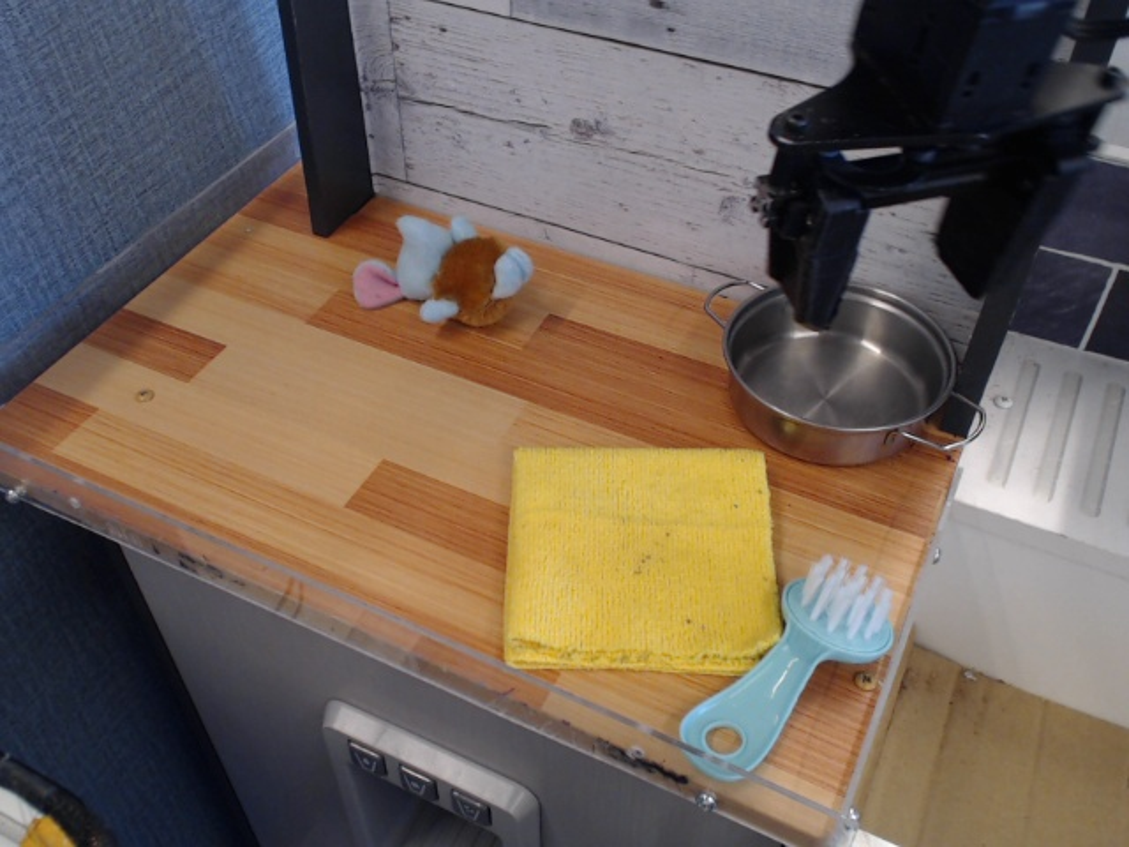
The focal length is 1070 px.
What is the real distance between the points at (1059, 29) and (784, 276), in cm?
9.9
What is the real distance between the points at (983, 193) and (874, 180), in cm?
5.3
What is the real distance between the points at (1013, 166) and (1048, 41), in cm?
4.7
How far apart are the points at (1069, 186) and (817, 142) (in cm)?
8.2
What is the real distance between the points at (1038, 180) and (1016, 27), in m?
0.056
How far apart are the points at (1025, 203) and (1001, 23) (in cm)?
6.7
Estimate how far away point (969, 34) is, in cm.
24.5
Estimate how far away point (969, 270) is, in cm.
32.7
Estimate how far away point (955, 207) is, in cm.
32.7
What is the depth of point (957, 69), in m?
0.252
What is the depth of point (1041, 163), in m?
0.292
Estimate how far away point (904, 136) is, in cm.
26.6
